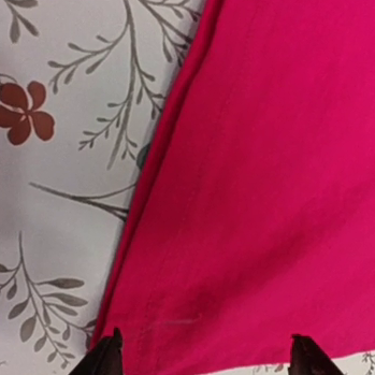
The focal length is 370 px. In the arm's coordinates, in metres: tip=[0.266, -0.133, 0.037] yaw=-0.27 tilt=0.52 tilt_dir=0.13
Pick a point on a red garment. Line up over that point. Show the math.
Red garment: at (338, 152)
Spot straight below the gripper: (161, 295)
Gap right in the picture ≈ 0.079 m
Gap up in the picture ≈ 0.043 m
Picture right, in the arm's axes = (cos(yaw), sin(yaw)) = (cos(-0.27), sin(-0.27)) = (0.964, -0.267)
Picture up, in the arm's axes = (-sin(yaw), cos(yaw)) = (0.267, 0.964)
Move = gap right × picture right + gap up × picture up = 0.079 × (0.964, -0.267) + 0.043 × (0.267, 0.964) = (0.088, 0.020) m
New position = tip + move = (0.266, -0.133) + (0.088, 0.020) = (0.354, -0.113) m
Length of the move = √(0.088² + 0.020²) = 0.090 m
Lined up to begin with (within 0.02 m)? 0.090 ≥ 0.02, so no
